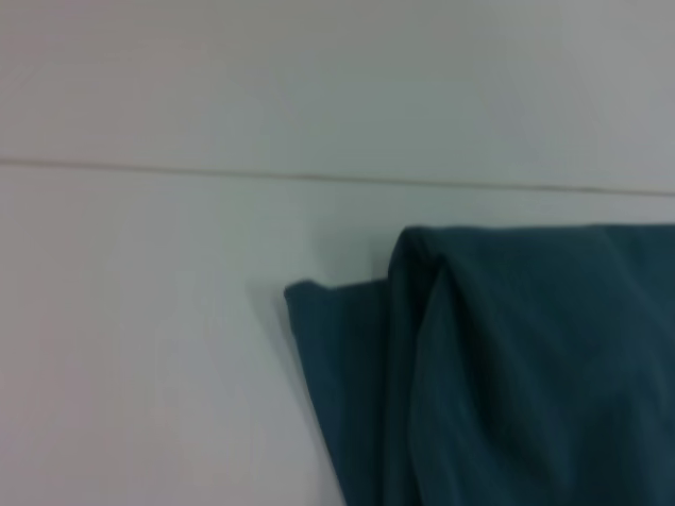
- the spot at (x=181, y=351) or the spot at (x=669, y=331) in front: The spot at (x=181, y=351)
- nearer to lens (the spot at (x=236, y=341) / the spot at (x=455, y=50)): The spot at (x=236, y=341)
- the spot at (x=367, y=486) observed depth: 23.6 cm
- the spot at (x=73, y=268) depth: 25.4 cm
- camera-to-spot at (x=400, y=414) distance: 25.4 cm
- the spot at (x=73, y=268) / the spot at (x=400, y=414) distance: 14.0 cm
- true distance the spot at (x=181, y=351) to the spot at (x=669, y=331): 23.4 cm
